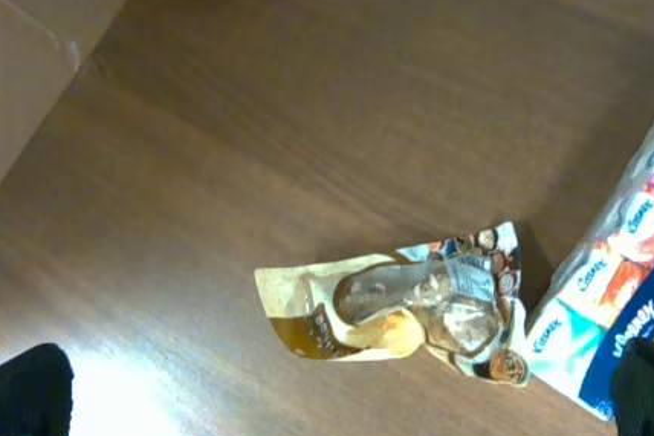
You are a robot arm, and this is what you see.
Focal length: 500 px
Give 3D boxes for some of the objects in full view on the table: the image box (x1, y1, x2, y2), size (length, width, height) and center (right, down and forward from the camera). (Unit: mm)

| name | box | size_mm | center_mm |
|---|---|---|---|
| crumpled snack wrapper | [255, 222, 529, 386] | [211, 117, 62] | [49, 61, 404] |

